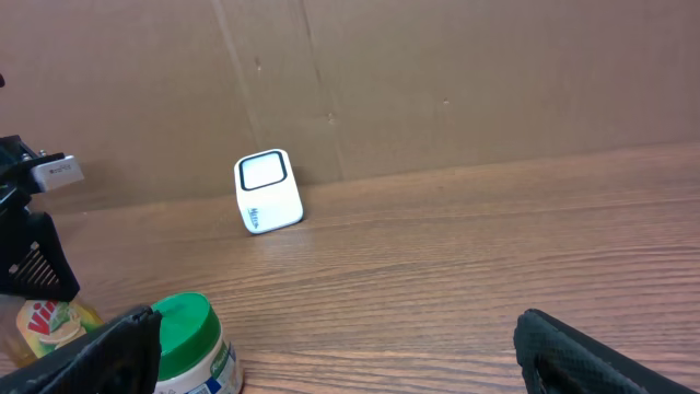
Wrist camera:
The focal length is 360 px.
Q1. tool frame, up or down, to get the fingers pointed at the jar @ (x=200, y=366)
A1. Down.

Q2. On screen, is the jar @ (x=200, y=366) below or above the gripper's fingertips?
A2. Below.

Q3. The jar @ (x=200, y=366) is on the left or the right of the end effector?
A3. Left.

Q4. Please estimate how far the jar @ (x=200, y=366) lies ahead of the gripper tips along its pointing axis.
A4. 109 mm.

